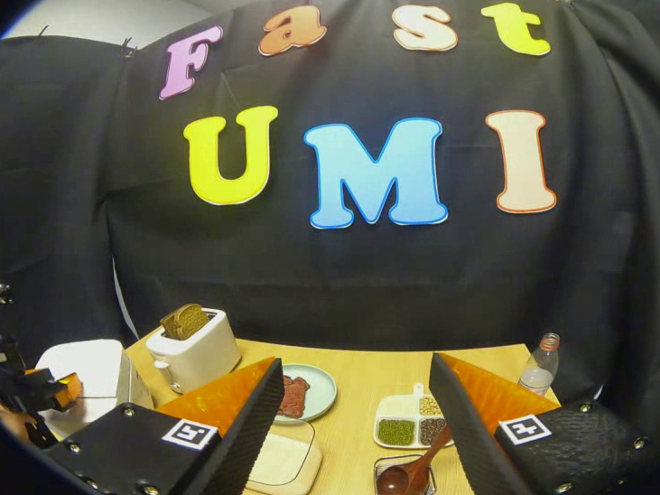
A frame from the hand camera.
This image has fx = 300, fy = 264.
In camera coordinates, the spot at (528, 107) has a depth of 53 cm.
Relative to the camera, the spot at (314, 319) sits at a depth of 76 cm.
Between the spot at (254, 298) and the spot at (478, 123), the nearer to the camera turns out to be the spot at (478, 123).
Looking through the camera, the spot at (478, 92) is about 56 cm away.
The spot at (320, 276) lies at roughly 73 cm from the camera.
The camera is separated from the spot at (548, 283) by 58 cm.
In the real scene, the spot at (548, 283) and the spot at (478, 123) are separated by 50 cm, point to point.
